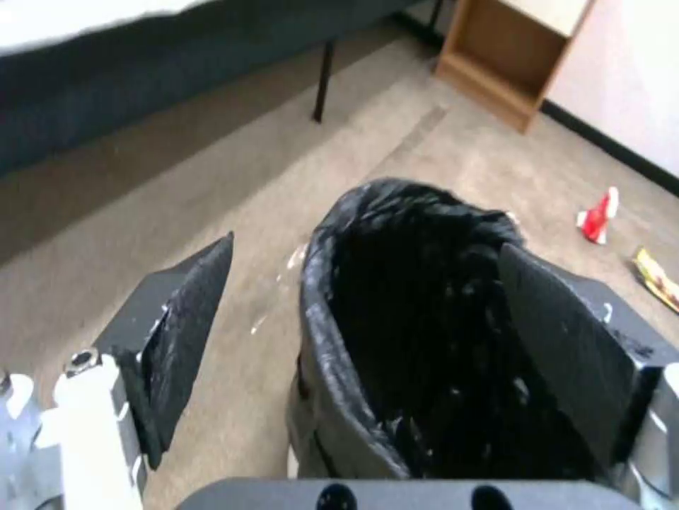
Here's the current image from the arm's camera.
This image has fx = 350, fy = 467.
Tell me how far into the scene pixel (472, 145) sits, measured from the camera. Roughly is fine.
about 110cm

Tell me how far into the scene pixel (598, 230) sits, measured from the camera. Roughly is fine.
about 100cm

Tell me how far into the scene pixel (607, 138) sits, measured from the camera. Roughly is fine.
about 144cm

